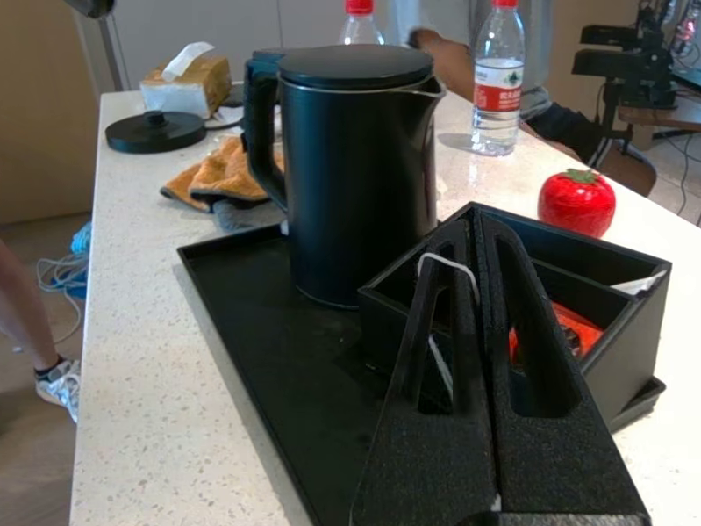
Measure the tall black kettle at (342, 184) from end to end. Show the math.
Physical size ≈ 20.8 cm
Opposite edges: (340, 306), (345, 46)
Size in the image = sqrt((345 - 340)^2 + (306 - 46)^2) = 260 px
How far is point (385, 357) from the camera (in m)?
0.39
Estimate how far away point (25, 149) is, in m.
2.23
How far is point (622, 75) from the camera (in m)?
1.17
